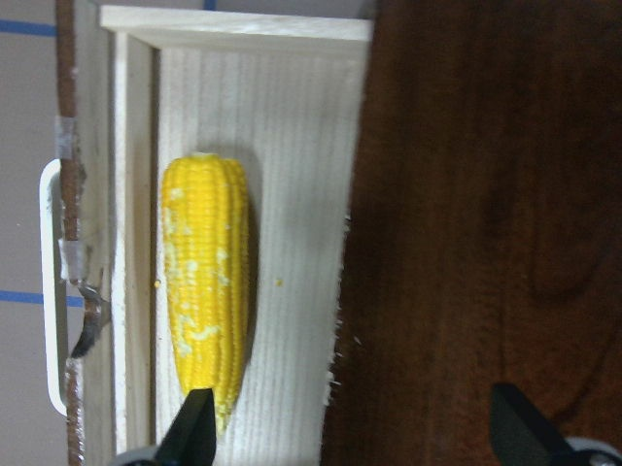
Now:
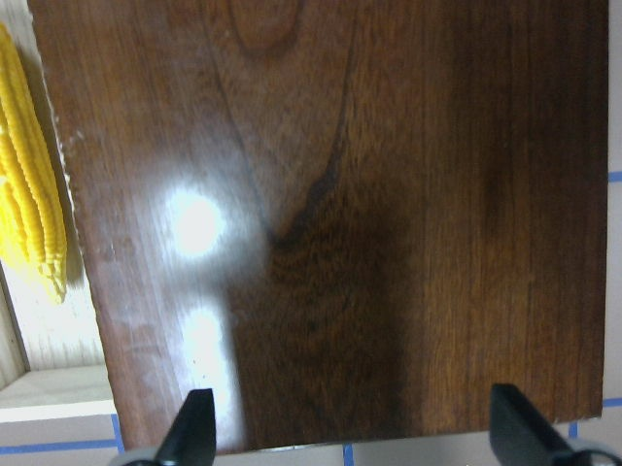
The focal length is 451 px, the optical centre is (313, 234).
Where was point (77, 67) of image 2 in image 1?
[373, 280]
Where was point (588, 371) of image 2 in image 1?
out of view
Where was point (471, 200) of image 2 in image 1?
out of view
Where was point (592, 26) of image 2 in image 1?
out of view
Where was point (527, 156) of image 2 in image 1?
out of view
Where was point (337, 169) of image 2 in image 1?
[582, 405]
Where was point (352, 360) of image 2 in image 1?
out of view
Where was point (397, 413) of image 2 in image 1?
out of view
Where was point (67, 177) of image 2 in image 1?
[331, 373]
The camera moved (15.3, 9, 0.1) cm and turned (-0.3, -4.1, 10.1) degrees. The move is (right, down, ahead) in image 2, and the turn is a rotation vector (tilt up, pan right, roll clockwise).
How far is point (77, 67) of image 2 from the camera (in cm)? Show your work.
In image 1: (373, 280)
Lens distortion: small
Without the rotation = (373, 280) rotated by (0.3, 4.1, -10.1) degrees = (413, 264)
Disparity in x = 413 − 77 = 336 px
Pixels from centre = 413 − 313 = 100 px
Depth = (focal length × move right − pixels from centre × move ahead) ÷ disparity = (451 × 15.3 − 100 × 0.1) ÷ 336 = (6900.3 − 10) ÷ 336 = 6890.3 ÷ 336 = 20.5 cm
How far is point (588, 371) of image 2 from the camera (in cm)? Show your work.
In image 1: out of view, so can't triangulate
Depth ≈ 23.8 cm
